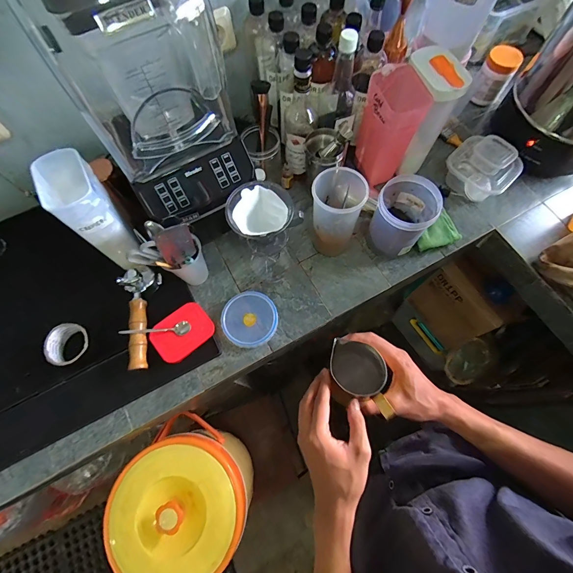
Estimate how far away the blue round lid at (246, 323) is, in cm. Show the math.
Opposite edges: (220, 319), (278, 319)
Actual size ≈ 12.3 cm
Size in pixels = 278 − 220 = 58 px
Focal length ≈ 310 px
Distance from the camera = focal length × actual size / size in pixels = 310 × 12.3 / 58 = 65.7 cm
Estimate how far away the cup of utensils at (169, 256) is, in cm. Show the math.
Opposite edges: (129, 251), (205, 280)
Actual size ≈ 16.3 cm
Size in pixels = √((205 − 129)² + (280 − 251)²) = 81 px
Distance from the camera = focal length × actual size / size in pixels = 310 × 16.3 / 81 = 62.4 cm
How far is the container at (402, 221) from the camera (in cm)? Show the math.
Opposite edges: (433, 183), (375, 249)
Actual size ≈ 18.9 cm
Size in pixels = √((433 − 375)² + (249 − 183)²) = 88 px
Distance from the camera = focal length × actual size / size in pixels = 310 × 18.9 / 88 = 66.6 cm
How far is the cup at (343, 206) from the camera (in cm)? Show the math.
Opposite edges: (335, 167), (338, 255)
Actual size ≈ 18.3 cm
Size in pixels = √((338 − 335)² + (255 − 167)²) = 88 px
Distance from the camera = focal length × actual size / size in pixels = 310 × 18.3 / 88 = 64.5 cm
